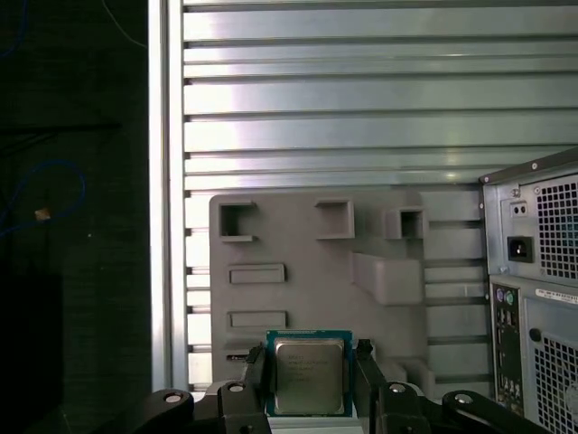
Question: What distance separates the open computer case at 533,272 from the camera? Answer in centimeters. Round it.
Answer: In this image, the depth of the open computer case at 533,272 is roughly 32 cm.

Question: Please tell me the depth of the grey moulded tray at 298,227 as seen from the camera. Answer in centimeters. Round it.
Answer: The camera is separated from the grey moulded tray at 298,227 by 37 cm.

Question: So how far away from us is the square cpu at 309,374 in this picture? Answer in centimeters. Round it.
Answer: The square cpu at 309,374 sits 15 cm from the camera.

